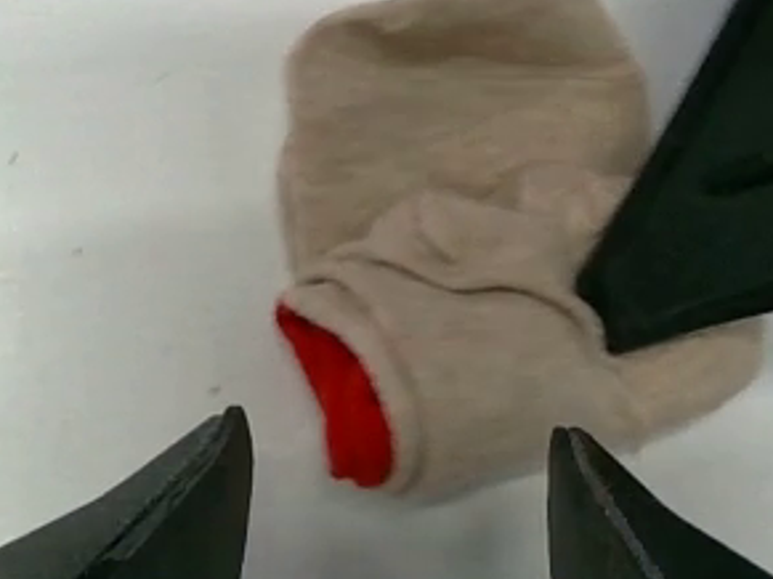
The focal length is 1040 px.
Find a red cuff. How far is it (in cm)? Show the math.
Pixel: (357, 434)
Edges: (315, 325), (373, 488)
Span in the image = sqrt((373 - 315)**2 + (488 - 325)**2) = 173 px
Actual span ~ 3.1 cm
Distance = focal length * actual span / span in the image = 1040 * 3.1 / 173 = 18.6 cm
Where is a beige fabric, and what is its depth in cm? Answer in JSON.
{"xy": [463, 150], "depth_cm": 20.6}
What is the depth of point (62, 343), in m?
0.186
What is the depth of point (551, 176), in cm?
20.4
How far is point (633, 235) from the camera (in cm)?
18.5
